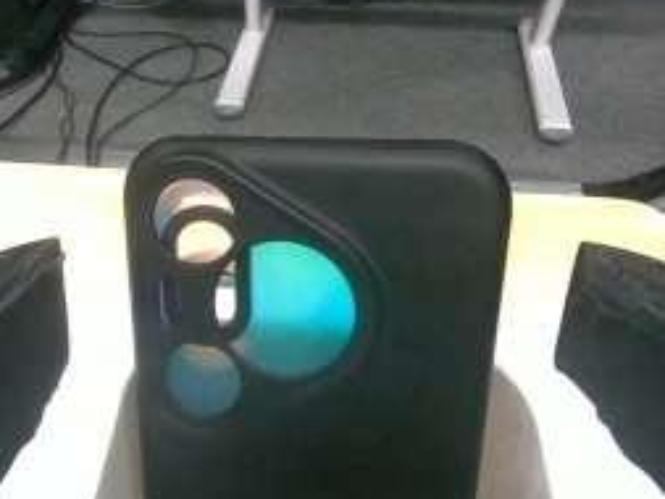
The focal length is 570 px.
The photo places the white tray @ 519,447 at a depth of 0.137 metres.
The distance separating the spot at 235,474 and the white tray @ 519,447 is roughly 0.070 metres.
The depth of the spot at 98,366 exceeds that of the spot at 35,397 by 0.157 metres.
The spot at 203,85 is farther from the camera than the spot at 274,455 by 1.334 metres.
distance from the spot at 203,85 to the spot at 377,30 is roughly 0.536 metres
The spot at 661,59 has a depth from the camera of 1.601 metres.
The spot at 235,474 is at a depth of 0.099 metres.
